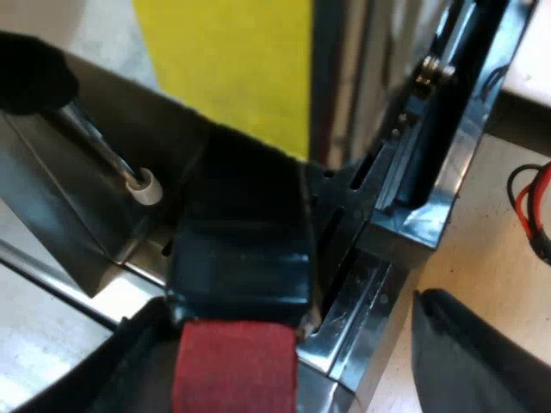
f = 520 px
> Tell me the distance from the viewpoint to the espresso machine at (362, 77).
6.5 centimeters
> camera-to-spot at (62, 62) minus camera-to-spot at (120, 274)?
-9.3 centimeters
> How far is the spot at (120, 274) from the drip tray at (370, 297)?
11.8 centimeters
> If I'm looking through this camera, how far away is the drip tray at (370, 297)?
24.4 centimeters
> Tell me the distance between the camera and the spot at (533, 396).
7.5 centimeters
